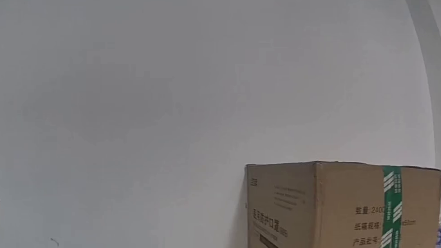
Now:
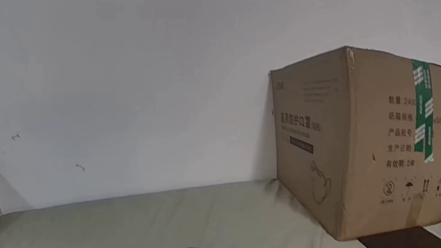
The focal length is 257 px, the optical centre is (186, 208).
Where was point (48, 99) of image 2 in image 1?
[32, 169]
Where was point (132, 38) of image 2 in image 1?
[117, 121]
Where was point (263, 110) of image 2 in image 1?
[237, 203]
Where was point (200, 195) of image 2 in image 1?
out of view
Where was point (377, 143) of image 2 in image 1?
out of view
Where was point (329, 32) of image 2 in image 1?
[308, 125]
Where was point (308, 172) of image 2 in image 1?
out of view
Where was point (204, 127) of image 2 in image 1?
[178, 217]
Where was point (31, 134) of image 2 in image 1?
[12, 200]
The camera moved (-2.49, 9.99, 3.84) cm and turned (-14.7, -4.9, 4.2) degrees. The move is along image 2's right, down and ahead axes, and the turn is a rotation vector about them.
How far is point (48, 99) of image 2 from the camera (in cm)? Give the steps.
Match in image 1: (32, 169)
Lens distortion: too large to triangulate
Depth ≈ 102.3 cm
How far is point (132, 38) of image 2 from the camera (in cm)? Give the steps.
Match in image 1: (117, 121)
Lens distortion: too large to triangulate
Depth ≈ 93.1 cm
